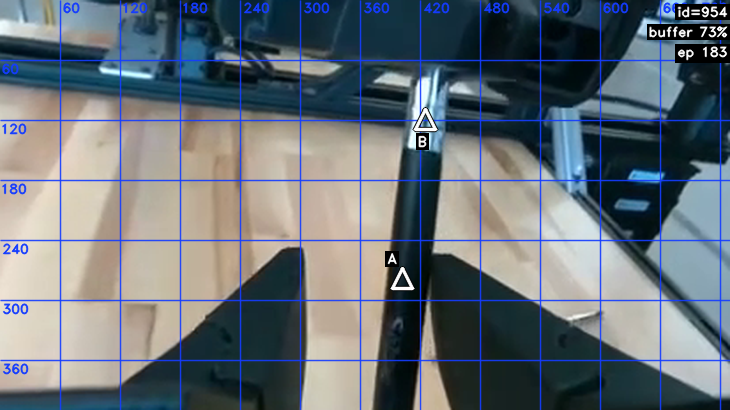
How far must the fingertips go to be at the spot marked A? 0.6 cm
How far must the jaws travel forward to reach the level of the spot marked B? 0.6 cm
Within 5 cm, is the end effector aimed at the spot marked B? Yes
